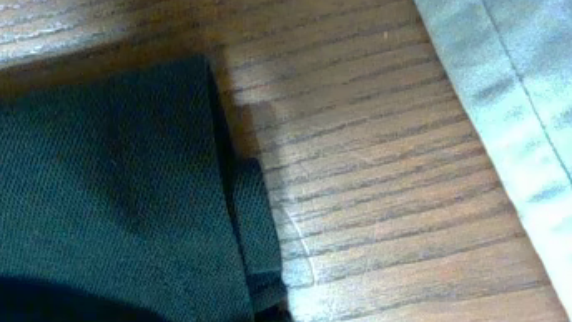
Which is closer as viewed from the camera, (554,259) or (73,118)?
(73,118)

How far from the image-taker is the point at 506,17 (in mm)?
124

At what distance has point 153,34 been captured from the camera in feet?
0.381

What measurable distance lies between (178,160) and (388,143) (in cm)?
5.1

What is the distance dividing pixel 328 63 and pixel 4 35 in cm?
7.3

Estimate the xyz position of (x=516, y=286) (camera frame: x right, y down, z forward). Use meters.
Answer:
(0.061, 0.034, 0.159)

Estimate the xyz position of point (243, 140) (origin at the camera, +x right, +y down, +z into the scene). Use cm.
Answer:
(-1.1, -0.5, 12.9)

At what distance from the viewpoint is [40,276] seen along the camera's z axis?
0.126m

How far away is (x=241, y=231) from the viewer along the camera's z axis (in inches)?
5.08

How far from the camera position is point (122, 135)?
115 mm

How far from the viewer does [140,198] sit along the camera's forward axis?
11.7 cm

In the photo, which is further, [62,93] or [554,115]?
[554,115]

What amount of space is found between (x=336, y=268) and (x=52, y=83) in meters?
0.087

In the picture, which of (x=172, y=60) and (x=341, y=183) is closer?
(x=172, y=60)

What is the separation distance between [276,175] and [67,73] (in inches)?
2.18

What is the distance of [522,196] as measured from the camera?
14.2cm

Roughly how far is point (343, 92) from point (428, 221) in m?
0.043

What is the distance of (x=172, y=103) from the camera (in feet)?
0.379

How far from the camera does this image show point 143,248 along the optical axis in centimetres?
12.4

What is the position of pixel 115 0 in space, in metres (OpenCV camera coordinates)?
(-0.037, -0.035, 0.112)
